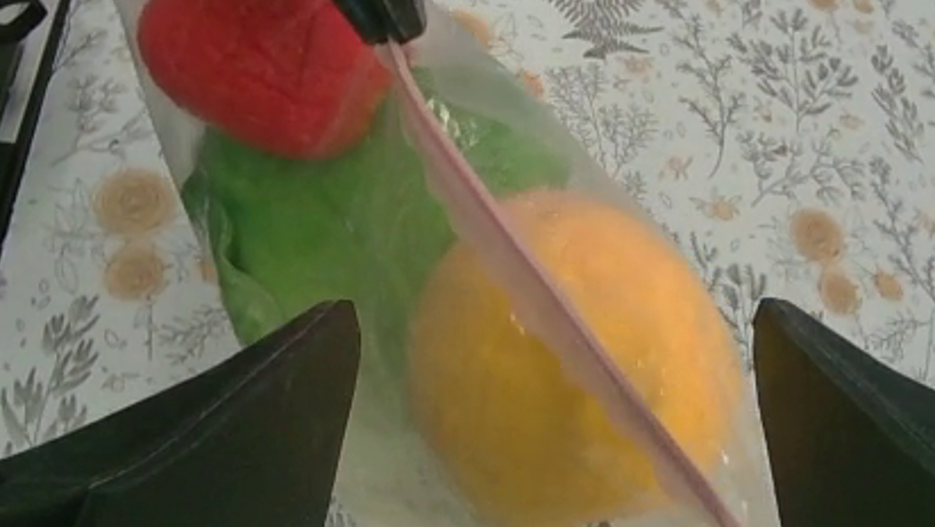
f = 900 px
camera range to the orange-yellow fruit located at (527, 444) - 19 cm
